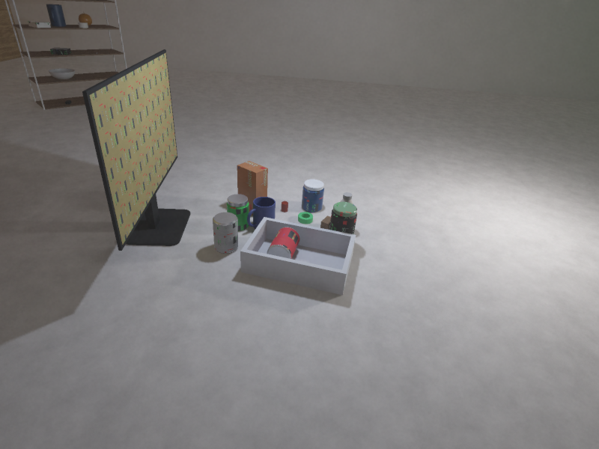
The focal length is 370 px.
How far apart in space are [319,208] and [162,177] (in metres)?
0.564

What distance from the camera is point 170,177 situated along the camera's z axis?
1582mm

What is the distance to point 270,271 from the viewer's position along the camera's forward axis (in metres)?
1.056

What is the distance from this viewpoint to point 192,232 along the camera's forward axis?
1.245 meters

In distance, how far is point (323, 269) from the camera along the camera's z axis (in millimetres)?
1005

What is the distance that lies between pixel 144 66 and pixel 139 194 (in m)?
0.356

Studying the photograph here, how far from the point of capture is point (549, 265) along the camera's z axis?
1.222 meters

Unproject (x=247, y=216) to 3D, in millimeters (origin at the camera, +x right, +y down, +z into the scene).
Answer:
(-171, -26, 1231)

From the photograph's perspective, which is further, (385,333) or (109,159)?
(385,333)

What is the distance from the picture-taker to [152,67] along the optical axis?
111.9cm

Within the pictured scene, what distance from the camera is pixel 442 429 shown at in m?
0.726

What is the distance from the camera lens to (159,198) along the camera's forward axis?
1.423 meters

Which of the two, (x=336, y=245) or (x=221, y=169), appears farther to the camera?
(x=221, y=169)

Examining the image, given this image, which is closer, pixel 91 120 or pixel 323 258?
pixel 91 120

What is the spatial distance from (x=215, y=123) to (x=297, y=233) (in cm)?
135.6

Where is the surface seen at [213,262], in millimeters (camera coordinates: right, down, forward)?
(-256, 113, 1118)

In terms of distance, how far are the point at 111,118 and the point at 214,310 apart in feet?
1.689
